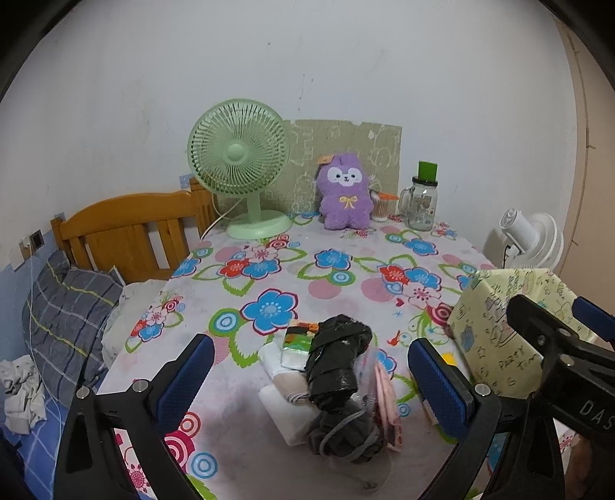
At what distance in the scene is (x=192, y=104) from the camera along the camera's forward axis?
518mm

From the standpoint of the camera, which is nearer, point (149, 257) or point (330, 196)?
point (330, 196)

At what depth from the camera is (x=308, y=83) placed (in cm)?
51.7

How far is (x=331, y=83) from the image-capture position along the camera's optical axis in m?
0.516

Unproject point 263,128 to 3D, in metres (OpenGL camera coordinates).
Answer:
(-0.092, 0.276, -0.400)

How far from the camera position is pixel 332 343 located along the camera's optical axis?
192 mm

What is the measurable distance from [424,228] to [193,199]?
0.678 metres

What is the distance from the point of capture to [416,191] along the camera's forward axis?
560 mm

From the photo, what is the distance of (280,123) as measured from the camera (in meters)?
0.410

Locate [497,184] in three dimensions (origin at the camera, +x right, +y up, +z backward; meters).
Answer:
(0.715, 0.322, -0.649)

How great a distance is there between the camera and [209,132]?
1.272ft

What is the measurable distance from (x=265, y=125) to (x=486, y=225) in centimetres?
86.6

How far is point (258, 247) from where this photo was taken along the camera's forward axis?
51.9cm

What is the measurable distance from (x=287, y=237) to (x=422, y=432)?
1.591ft

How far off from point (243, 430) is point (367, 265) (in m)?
0.354

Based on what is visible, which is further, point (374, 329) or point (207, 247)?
point (207, 247)

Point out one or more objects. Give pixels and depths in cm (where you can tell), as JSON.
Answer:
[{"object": "plain white wall", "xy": [308, 69], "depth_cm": 49.2}, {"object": "table", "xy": [346, 246], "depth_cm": 51.7}, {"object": "plaid pillow", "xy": [65, 319]}, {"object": "wooden bed headboard", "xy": [127, 227], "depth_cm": 67.1}]

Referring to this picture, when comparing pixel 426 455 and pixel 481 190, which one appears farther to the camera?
pixel 481 190
